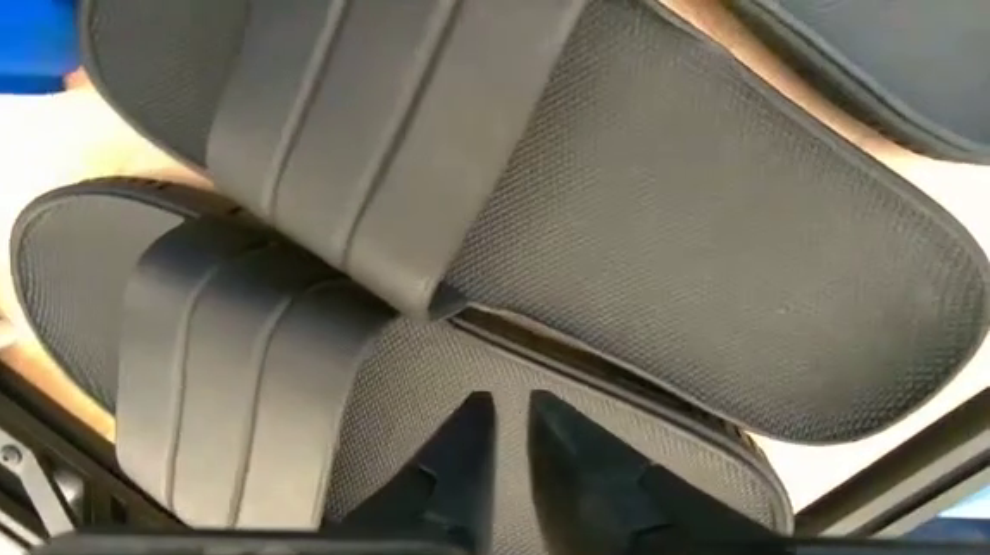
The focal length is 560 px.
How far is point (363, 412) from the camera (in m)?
0.199
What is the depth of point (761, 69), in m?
0.154
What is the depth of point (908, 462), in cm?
19.8
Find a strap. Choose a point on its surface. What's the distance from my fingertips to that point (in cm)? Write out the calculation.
Where the fingertips would meet: at (495, 413), depth ≈ 11.0 cm
Strap: at (382, 92), depth ≈ 13.5 cm
Forward = object depth - fingertip depth = 13.5 - 11.0 = 2.5 cm
Right of the fingertips ≈ -2.5 cm
Down from the fingertips ≈ -7.3 cm
Total distance = sqrt(forward^2 + right^2 + down^2) = sqrt(2.5^2 + (-2.5)^2 + (-7.3)^2) = 8.1 cm
